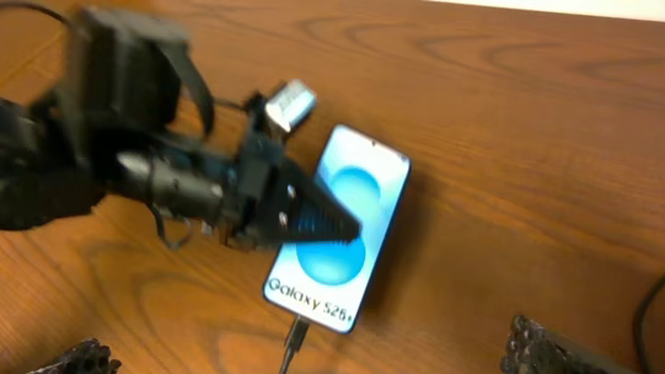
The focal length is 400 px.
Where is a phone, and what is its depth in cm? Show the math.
Pixel: (317, 281)
Edge pixels: (303, 317), (381, 144)
Span in the image = sqrt((381 - 303)**2 + (317 - 144)**2) = 190 px
Physical span ~ 14.4 cm
Distance = focal length * physical span / span in the image = 400 * 14.4 / 190 = 30.3 cm
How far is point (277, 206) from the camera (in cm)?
27.4
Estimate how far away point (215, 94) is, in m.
0.585
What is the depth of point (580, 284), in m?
0.333
